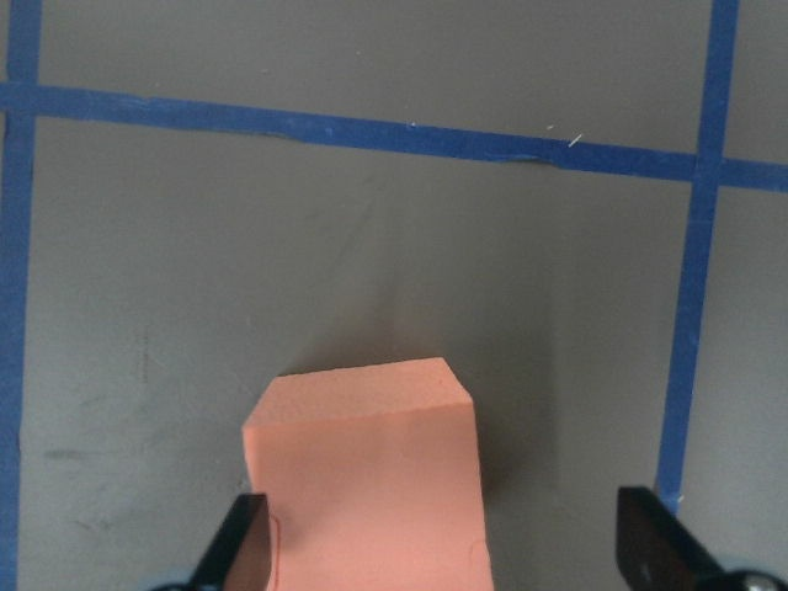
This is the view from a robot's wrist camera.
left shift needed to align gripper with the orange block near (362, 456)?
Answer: yes
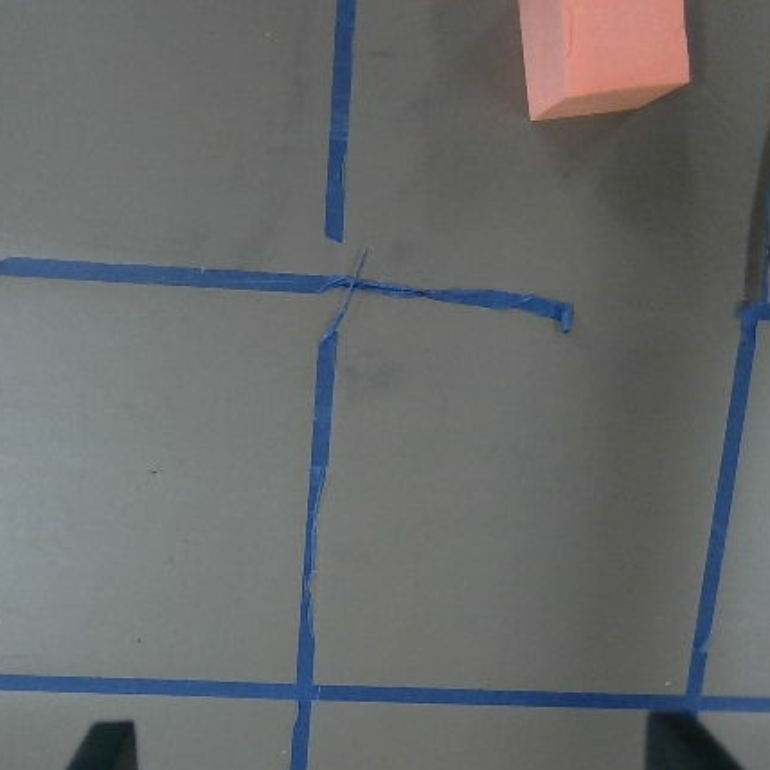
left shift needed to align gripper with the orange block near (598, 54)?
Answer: no
